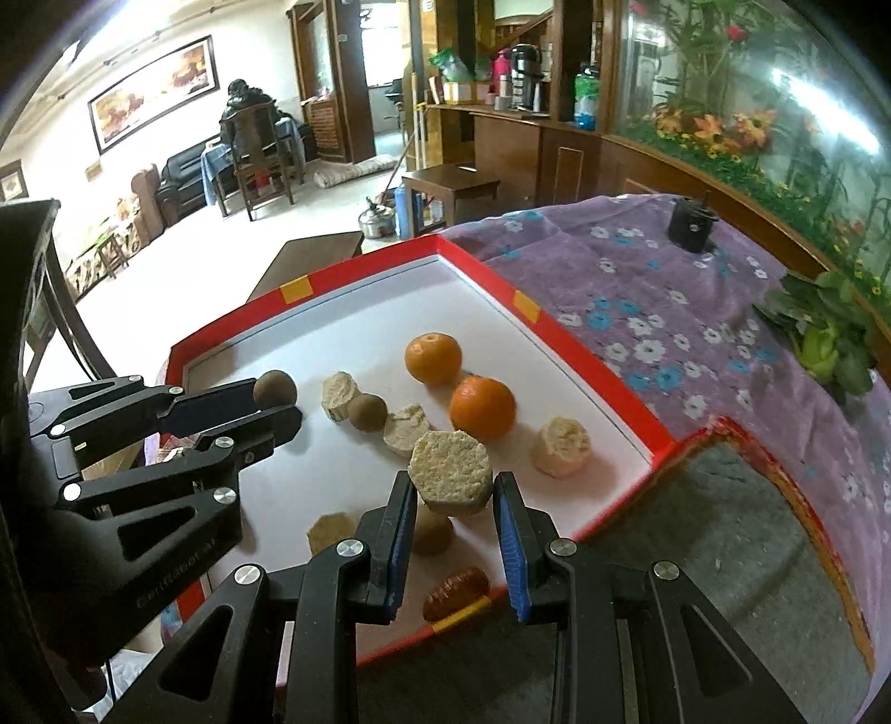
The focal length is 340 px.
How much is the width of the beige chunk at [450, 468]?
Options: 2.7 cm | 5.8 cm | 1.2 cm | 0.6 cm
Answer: 2.7 cm
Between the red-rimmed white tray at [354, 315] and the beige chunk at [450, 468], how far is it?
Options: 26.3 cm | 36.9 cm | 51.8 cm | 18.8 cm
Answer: 18.8 cm
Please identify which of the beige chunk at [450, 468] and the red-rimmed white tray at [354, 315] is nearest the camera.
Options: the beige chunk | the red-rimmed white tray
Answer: the beige chunk
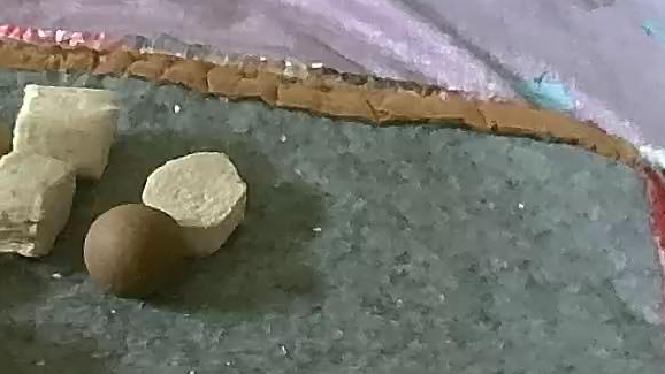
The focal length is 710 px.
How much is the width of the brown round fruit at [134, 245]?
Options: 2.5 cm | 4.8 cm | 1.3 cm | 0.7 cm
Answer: 2.5 cm
